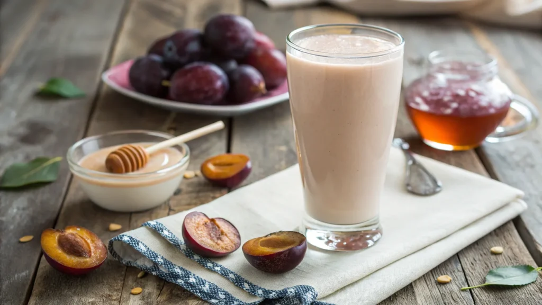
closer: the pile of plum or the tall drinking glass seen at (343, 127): The tall drinking glass.
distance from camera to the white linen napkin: 24.3 inches.
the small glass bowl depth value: 26.7 inches.
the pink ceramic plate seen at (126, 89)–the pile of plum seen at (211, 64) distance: 3.7 inches.
